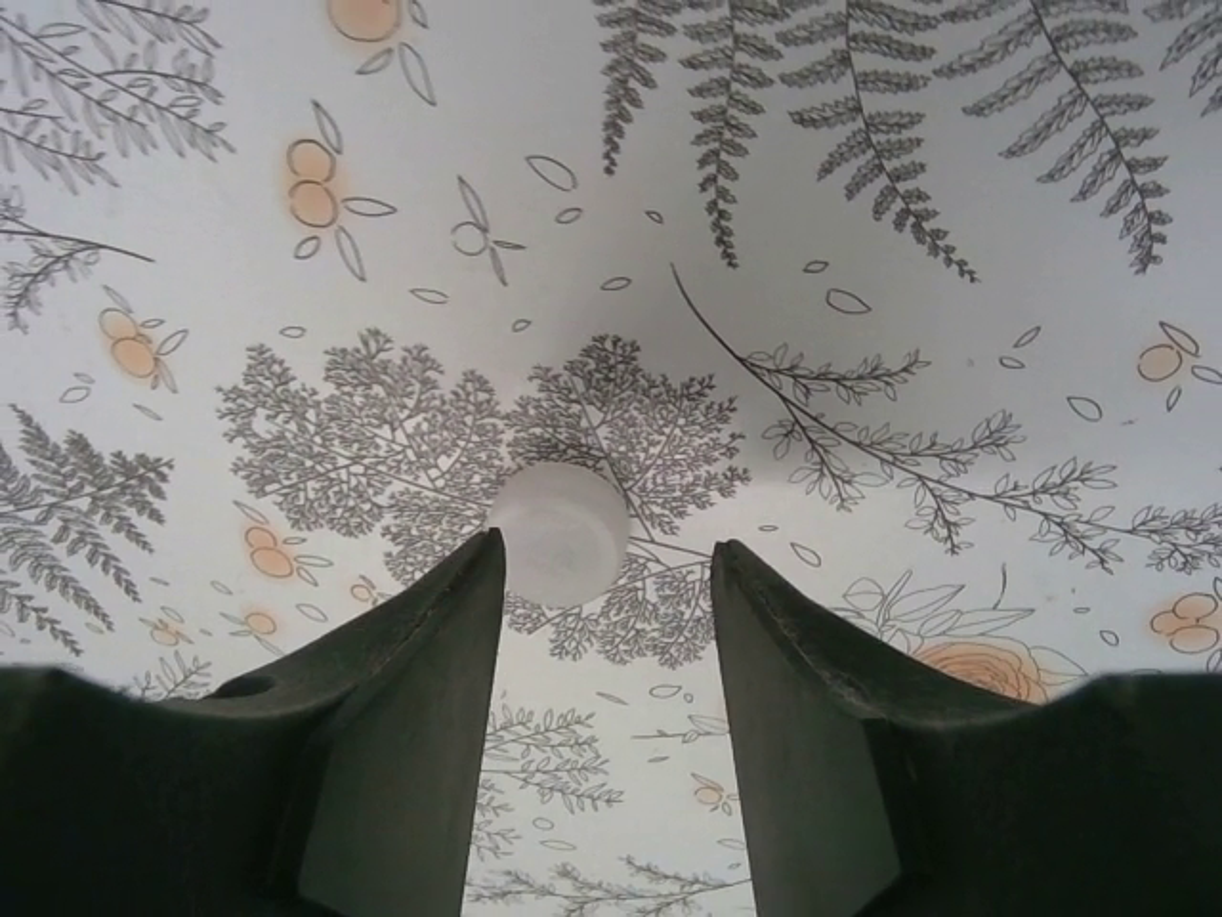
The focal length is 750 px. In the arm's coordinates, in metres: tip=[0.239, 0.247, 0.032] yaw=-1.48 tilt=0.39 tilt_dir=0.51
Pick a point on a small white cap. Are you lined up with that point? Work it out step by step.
Small white cap: at (562, 520)
Spot straight below the gripper: (621, 500)
Error right in the picture ≈ -0.011 m
Error up in the picture ≈ -0.002 m
Picture right, in the arm's axes = (cos(yaw), sin(yaw)) = (cos(-1.48), sin(-1.48)) = (0.091, -0.996)
Picture up, in the arm's axes = (-sin(yaw), cos(yaw)) = (0.996, 0.091)
Move = error right × picture right + error up × picture up = -0.011 × (0.091, -0.996) + (-0.002) × (0.996, 0.091) = (-0.003, 0.011) m
Target = tip + move = (0.239, 0.247) + (-0.003, 0.011) = (0.236, 0.258) m
Distance to move = √((-0.003)² + 0.011²) = 0.011 m
Lined up (within 0.02 m)? 0.011 < 0.02, so yes
